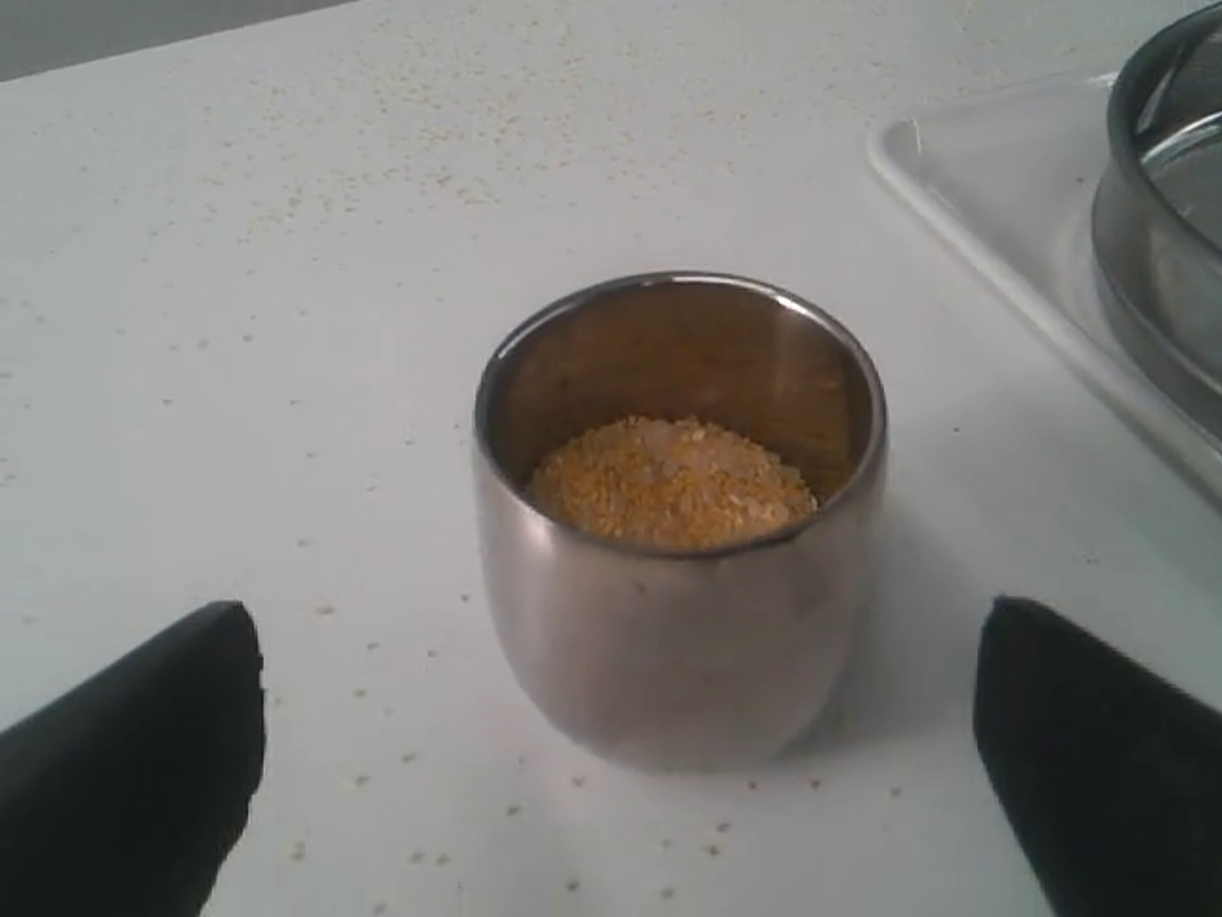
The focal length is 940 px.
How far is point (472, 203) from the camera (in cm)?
34.5
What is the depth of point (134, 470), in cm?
26.0
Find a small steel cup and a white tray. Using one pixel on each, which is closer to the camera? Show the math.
Small steel cup: pixel (673, 660), depth: about 15.2 cm
White tray: pixel (999, 170), depth: about 33.0 cm
Comparison: 15.2 < 33.0
Closer to the camera: small steel cup
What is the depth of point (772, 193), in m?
0.34
